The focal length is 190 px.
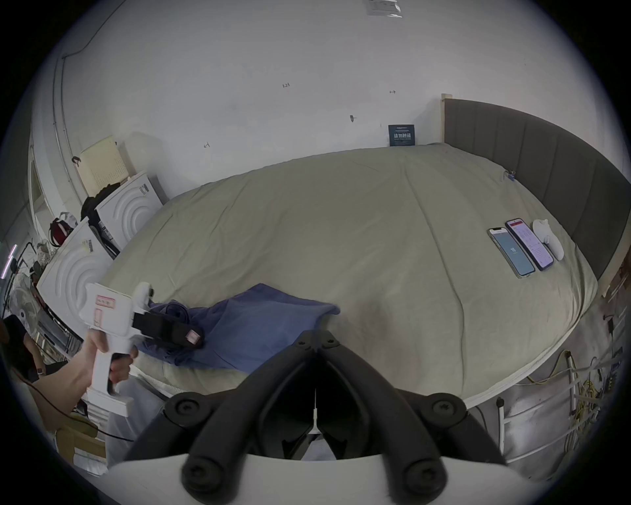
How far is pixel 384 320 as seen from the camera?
24.6cm

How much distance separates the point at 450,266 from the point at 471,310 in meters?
0.093

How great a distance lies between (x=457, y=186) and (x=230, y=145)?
49.71 inches

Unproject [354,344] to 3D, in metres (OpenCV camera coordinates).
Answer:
(0.053, 0.124, 0.232)

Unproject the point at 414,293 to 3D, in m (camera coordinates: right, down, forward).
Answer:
(0.155, 0.064, 0.265)

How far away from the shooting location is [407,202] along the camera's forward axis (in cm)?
43.4

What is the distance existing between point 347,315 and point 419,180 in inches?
19.40

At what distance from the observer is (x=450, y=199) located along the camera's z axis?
16.08 inches

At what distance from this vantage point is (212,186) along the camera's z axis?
0.980 meters

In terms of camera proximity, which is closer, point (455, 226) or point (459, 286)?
point (459, 286)

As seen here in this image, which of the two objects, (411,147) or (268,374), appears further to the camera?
(411,147)

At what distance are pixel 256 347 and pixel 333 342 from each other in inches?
6.57

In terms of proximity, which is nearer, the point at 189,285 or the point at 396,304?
the point at 396,304

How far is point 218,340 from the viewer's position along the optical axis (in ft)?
0.779

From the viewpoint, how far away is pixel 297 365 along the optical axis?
0.073 metres

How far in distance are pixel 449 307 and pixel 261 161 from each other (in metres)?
1.248

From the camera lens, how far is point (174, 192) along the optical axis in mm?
1243

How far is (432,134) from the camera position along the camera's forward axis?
0.897 metres

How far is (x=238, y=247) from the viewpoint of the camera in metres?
0.437

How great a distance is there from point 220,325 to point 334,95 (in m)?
1.184

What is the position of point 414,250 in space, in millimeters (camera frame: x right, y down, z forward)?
(188, -5, 325)

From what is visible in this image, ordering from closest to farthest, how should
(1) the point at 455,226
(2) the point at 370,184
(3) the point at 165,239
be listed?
(1) the point at 455,226 < (2) the point at 370,184 < (3) the point at 165,239

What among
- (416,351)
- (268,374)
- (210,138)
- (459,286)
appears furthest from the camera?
(210,138)
